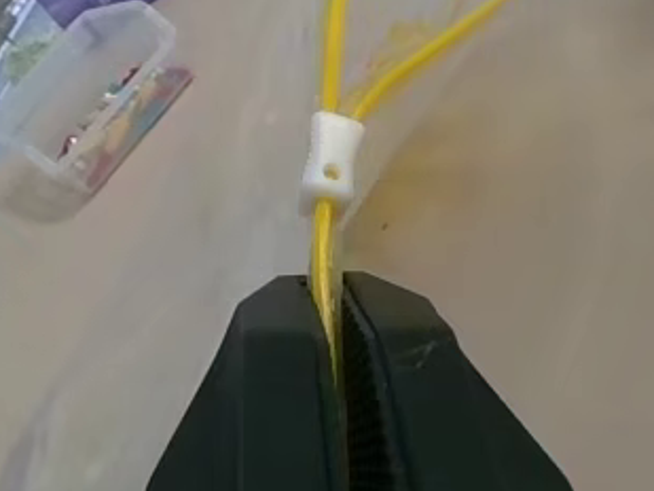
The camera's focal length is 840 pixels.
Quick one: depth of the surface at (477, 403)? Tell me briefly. 2.8 inches.
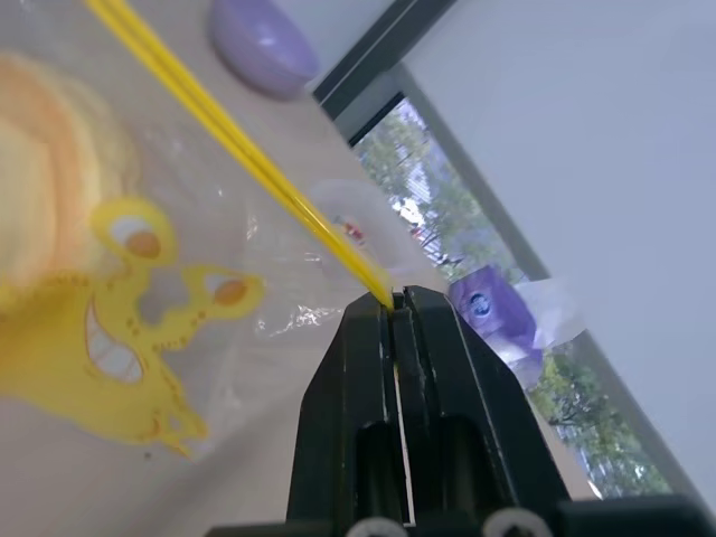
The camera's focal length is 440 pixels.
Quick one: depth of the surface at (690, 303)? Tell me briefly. 19.3 inches.
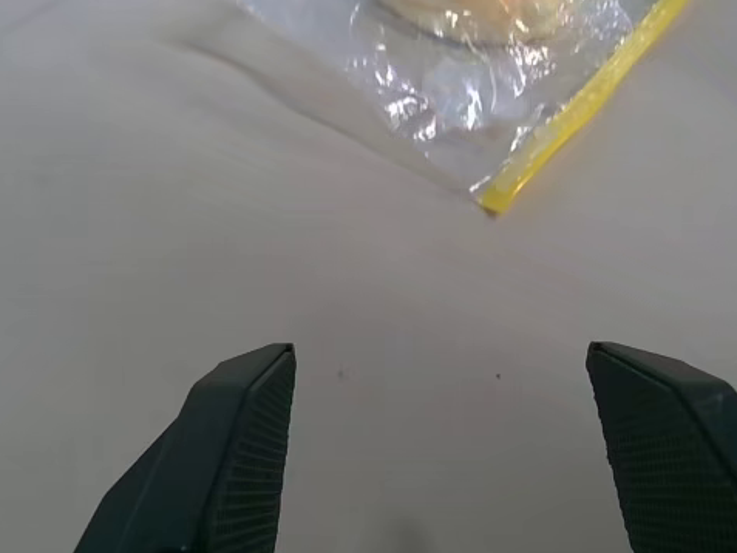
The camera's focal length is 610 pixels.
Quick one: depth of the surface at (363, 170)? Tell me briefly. 7.7 inches.
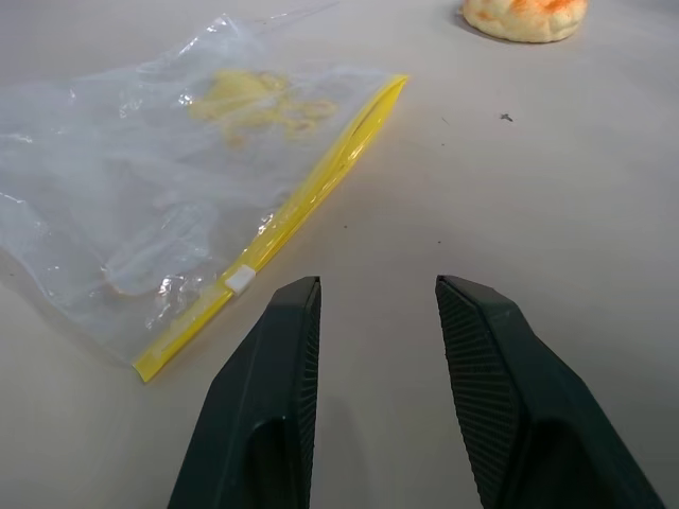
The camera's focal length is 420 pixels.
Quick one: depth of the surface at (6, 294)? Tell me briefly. 6.0 inches.
